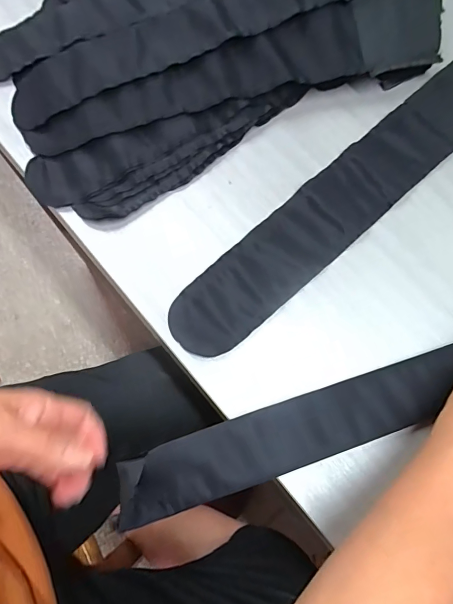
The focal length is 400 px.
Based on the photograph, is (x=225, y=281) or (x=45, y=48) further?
(x=45, y=48)

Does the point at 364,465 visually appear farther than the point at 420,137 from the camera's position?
No

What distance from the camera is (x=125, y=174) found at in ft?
1.21

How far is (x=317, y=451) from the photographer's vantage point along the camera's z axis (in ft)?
0.98

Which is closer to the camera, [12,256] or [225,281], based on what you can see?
[225,281]

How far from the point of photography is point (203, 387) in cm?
32.1

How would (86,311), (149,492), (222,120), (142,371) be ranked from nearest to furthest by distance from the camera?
(149,492), (222,120), (142,371), (86,311)

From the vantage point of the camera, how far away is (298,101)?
16.14 inches

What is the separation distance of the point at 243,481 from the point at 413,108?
39.2 centimetres

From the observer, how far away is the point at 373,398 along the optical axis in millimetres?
313

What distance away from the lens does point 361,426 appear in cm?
30.5

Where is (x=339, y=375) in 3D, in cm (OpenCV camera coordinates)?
(9.2, 6.0, 32.2)

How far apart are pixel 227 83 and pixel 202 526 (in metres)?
0.59

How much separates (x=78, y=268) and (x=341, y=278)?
0.90 meters

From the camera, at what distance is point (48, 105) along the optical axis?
38.0 centimetres

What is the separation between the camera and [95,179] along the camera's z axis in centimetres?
36.7

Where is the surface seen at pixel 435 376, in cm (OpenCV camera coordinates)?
(16.9, 6.0, 32.0)

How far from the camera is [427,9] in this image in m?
0.40

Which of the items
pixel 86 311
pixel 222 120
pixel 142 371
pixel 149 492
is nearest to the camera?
pixel 149 492

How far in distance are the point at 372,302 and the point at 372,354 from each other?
0.158ft

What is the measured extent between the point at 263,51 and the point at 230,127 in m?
0.08

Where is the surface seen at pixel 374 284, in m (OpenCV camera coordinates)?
(0.132, -0.015, 0.355)

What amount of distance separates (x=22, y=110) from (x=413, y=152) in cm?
38.0
